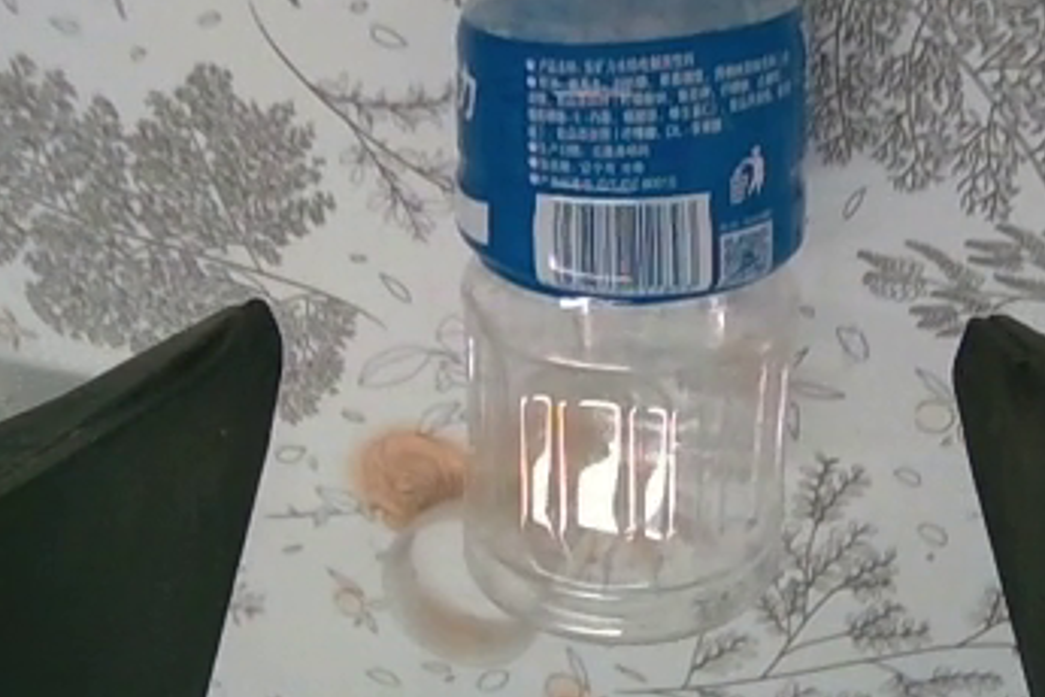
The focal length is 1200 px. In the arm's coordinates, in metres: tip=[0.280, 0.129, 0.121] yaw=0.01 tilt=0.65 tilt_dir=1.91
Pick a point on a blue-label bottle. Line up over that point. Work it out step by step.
Blue-label bottle: pixel (628, 146)
Spot straight below the gripper: (692, 222)
Gap right in the picture ≈ -0.011 m
Gap up in the picture ≈ 0.013 m
Picture right, in the arm's axes = (cos(yaw), sin(yaw)) = (cos(0.01), sin(0.01)) = (1.000, 0.010)
Picture up, in the arm's axes = (-sin(yaw), cos(yaw)) = (-0.010, 1.000)
Move = gap right × picture right + gap up × picture up = -0.011 × (1.000, 0.010) + 0.013 × (-0.010, 1.000) = (-0.011, 0.013) m
New position = tip + move = (0.280, 0.129) + (-0.011, 0.013) = (0.269, 0.142) m
Length of the move = √((-0.011)² + 0.013²) = 0.017 m
Lined up already (within 0.02 m)? 0.017 < 0.02, so yes
